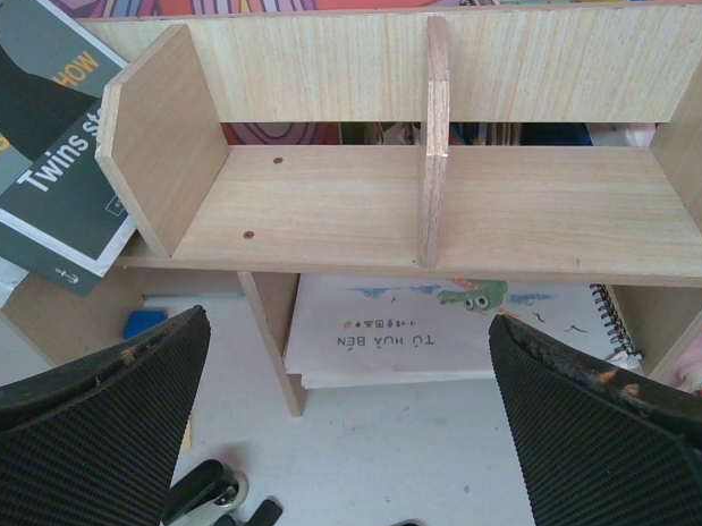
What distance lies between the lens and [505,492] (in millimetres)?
426

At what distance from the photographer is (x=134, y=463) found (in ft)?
0.33

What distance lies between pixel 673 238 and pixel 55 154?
40.8 centimetres

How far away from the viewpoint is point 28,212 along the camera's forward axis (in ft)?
0.85

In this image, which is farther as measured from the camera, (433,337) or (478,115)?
(433,337)

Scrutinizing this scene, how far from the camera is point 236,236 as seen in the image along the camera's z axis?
0.33m

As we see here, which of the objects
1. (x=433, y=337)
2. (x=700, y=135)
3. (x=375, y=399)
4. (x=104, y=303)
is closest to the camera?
(x=700, y=135)

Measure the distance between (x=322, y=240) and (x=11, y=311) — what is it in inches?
12.32

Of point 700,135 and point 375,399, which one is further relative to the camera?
point 375,399

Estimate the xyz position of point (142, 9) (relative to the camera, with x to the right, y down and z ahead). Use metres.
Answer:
(-0.270, -0.328, 0.582)

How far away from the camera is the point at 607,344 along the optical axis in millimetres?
369

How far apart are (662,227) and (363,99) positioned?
0.24 meters

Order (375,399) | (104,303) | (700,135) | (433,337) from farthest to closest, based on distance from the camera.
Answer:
(104,303) → (375,399) → (433,337) → (700,135)

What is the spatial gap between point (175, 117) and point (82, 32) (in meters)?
0.10

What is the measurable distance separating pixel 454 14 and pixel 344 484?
41.9 centimetres

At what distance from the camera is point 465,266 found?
296 millimetres

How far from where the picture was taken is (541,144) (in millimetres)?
486

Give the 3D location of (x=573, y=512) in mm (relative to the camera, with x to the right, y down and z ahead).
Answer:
(47, 53, 93)

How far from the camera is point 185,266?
0.33 m

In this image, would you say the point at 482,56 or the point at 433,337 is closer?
the point at 482,56

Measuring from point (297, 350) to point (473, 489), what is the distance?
0.22 meters

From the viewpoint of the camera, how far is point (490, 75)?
1.093 ft

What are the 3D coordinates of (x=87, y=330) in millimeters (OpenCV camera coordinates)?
(-303, 78, 514)
